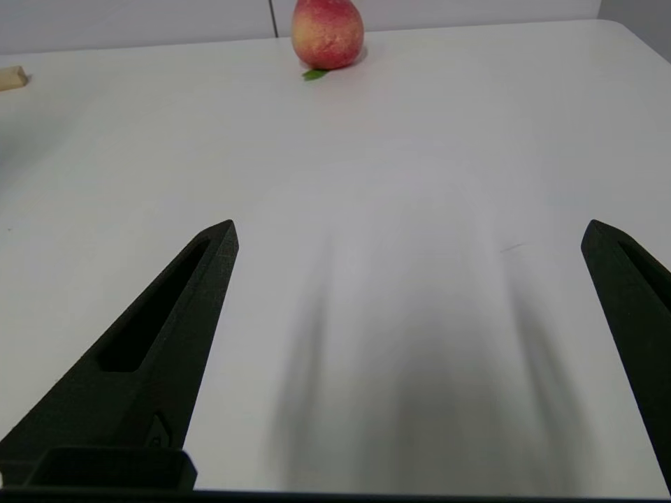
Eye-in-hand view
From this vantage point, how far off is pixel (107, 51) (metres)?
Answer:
It's about 0.550 metres away.
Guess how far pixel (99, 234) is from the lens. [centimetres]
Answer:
It's about 29.0 centimetres away.
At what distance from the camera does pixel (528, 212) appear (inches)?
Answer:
I'd say 10.6 inches.
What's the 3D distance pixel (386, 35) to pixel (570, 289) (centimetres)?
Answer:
They're about 40.5 centimetres apart.
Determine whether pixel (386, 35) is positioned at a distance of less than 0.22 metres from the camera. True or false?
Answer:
false
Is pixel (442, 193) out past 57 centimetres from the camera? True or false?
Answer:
false
